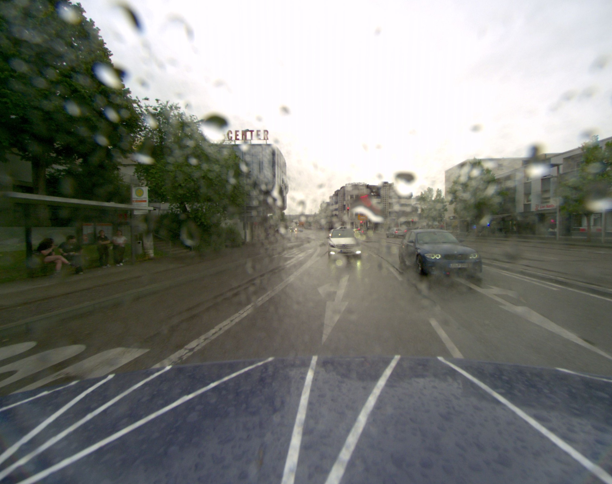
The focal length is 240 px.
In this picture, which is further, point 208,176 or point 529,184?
point 529,184

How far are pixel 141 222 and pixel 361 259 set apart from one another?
2779 cm

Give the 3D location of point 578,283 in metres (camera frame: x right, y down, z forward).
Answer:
(7.52, 1.13, 6.44)

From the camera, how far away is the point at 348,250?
42.2 feet

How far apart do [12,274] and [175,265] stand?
486cm

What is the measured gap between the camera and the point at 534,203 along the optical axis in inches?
1147

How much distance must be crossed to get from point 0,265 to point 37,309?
530 centimetres

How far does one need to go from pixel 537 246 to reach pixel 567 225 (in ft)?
50.4

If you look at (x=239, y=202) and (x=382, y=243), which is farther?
(x=382, y=243)

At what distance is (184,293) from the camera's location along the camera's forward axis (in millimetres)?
7135

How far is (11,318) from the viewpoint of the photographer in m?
5.09

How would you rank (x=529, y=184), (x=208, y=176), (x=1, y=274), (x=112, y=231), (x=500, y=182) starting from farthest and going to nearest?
(x=500, y=182) → (x=529, y=184) → (x=208, y=176) → (x=112, y=231) → (x=1, y=274)

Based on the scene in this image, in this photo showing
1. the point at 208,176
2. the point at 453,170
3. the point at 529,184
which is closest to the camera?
the point at 208,176

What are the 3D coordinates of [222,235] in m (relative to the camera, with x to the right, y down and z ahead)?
(-6.43, -0.50, 19.19)

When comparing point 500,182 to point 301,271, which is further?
point 500,182

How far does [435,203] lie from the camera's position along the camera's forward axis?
46.2 meters

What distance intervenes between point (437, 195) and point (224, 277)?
48.1m

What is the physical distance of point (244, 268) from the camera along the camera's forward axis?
11310mm

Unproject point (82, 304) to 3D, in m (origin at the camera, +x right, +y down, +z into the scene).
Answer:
(-5.07, 1.41, 5.83)

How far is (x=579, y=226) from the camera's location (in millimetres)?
24412

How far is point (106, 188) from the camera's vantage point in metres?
18.0

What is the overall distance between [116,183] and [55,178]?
3.71 m

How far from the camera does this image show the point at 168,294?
7.11 metres
